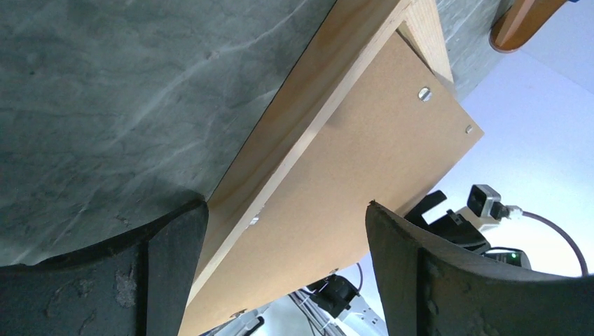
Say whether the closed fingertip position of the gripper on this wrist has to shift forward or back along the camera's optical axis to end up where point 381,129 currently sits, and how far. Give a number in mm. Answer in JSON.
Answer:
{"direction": "forward", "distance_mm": 53}

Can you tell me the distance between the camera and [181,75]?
0.087 m

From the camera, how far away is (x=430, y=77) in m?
0.189

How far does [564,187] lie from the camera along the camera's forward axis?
0.765 metres

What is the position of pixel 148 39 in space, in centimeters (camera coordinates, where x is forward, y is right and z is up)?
(7.2, -3.5, 3.1)

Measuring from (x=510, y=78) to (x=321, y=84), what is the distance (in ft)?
3.042

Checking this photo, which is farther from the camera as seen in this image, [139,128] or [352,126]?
[352,126]

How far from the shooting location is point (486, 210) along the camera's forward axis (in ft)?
1.465

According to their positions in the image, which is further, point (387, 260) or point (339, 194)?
point (339, 194)

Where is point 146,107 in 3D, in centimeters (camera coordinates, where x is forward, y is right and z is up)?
(8.6, -4.3, 1.8)

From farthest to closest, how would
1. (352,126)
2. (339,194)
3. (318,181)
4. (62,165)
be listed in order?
1. (339,194)
2. (318,181)
3. (352,126)
4. (62,165)

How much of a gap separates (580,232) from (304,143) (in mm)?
965

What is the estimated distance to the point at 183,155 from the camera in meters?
0.114

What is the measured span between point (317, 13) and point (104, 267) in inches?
4.10

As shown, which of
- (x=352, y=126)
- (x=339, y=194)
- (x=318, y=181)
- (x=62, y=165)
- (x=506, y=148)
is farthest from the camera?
(x=506, y=148)

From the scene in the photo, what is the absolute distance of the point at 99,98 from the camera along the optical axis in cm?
7.4

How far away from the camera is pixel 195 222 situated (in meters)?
0.132

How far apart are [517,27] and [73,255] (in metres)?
0.436

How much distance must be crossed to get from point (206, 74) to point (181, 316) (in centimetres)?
9.2

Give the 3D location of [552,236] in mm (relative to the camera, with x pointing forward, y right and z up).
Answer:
(778, 667, -173)

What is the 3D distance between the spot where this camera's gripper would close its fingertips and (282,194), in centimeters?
3.1

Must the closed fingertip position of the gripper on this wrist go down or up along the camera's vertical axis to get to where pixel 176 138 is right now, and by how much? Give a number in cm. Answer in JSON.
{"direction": "up", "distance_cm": 2.8}

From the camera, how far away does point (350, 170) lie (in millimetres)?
222

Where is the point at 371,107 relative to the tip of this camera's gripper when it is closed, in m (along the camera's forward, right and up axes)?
(0.024, 0.049, 0.053)

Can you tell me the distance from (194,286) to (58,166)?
0.363ft

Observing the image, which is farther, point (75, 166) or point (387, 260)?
point (387, 260)

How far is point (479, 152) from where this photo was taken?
2.770 ft
